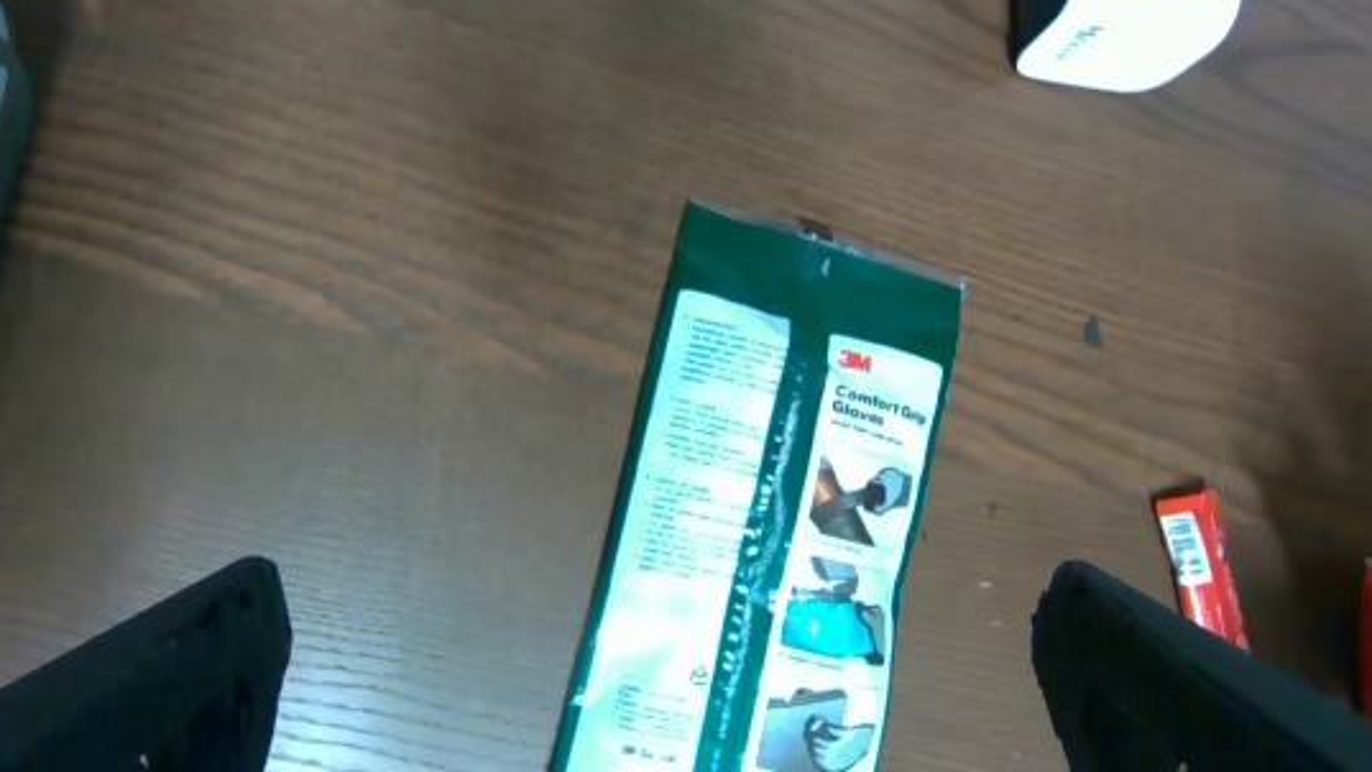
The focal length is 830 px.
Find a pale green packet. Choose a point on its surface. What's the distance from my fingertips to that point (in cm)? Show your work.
Where the fingertips would meet: pixel (647, 606), depth: about 9.5 cm
Pale green packet: pixel (765, 525), depth: about 34.8 cm
Ahead = object depth - fingertip depth = 34.8 - 9.5 = 25.3 cm
Right of the fingertips: about 4.7 cm
Down from the fingertips: about 5.5 cm
Total distance = sqrt(ahead^2 + right^2 + down^2) = sqrt(25.3^2 + 4.7^2 + 5.5^2) = 26.3 cm
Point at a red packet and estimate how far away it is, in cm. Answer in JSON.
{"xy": [1191, 512], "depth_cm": 40.9}
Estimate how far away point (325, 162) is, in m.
0.34
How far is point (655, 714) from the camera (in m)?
0.33
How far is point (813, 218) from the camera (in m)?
0.39
